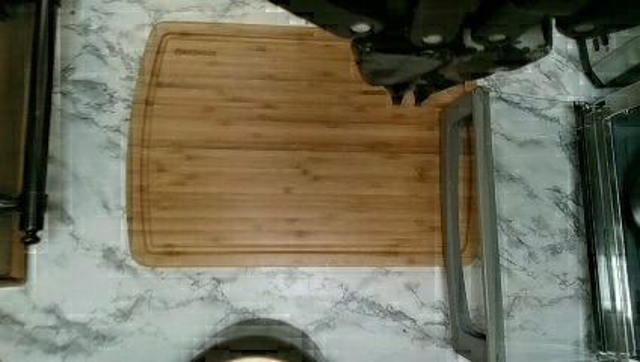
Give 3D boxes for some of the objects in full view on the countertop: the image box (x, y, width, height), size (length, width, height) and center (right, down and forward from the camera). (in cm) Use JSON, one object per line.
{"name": "wooden cutting board", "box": [127, 23, 336, 244], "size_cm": [37.5, 29.1, 1.9], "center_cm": [-3.4, -4.6, 56.7]}

